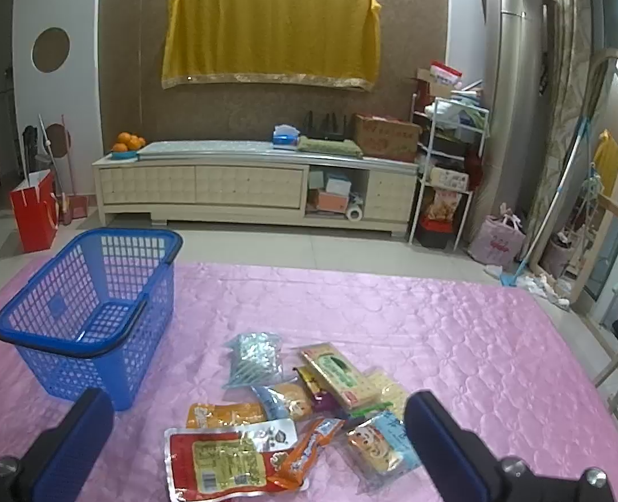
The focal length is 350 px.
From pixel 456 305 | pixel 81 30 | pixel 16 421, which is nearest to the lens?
pixel 16 421

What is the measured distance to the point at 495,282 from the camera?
1608mm

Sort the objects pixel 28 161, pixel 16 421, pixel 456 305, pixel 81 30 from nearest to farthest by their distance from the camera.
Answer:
pixel 16 421, pixel 456 305, pixel 81 30, pixel 28 161

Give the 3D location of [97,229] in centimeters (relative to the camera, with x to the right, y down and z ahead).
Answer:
(-31.9, -4.0, 46.2)

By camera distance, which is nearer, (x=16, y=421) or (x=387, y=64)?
(x=16, y=421)

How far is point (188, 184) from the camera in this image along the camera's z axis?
1.652 m

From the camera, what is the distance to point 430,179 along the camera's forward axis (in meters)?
1.688

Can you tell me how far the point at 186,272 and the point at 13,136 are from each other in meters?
3.249

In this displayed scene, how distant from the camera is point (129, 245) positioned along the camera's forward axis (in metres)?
0.475

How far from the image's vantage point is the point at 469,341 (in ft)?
1.715

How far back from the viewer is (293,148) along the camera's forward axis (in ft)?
5.520

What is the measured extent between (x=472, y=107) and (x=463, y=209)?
55.9cm

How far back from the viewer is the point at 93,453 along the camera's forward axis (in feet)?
0.245

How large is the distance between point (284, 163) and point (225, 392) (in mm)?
1400

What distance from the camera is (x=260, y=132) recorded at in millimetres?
1903

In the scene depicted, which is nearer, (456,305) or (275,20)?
(456,305)

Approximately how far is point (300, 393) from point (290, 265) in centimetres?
114.2

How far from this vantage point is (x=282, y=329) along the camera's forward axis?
504mm

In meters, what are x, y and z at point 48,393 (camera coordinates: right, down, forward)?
(-0.319, 0.171, 0.317)

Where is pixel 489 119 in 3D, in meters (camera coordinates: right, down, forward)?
(1.000, -0.733, 1.633)

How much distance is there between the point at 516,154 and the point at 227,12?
5.507 feet

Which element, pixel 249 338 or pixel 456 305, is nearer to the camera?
pixel 249 338

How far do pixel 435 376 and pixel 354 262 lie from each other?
3.818ft
